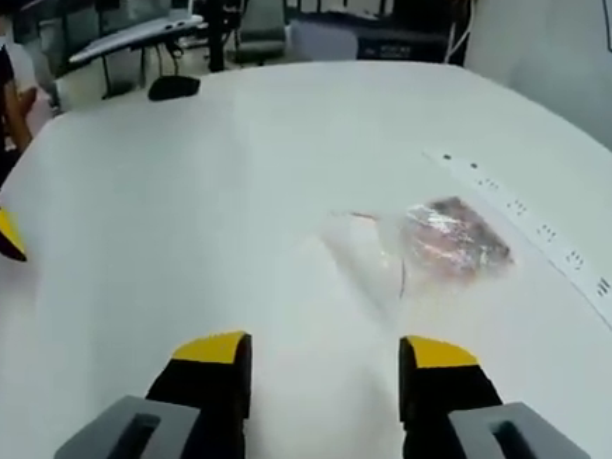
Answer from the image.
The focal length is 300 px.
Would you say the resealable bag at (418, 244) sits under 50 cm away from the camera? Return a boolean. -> true
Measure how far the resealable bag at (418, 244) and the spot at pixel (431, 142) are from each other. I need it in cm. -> 19.2
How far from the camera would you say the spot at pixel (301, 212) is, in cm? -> 23.8
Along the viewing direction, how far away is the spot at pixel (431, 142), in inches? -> 13.5
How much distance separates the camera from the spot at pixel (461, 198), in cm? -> 25.8
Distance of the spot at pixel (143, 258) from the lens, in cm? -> 19.4
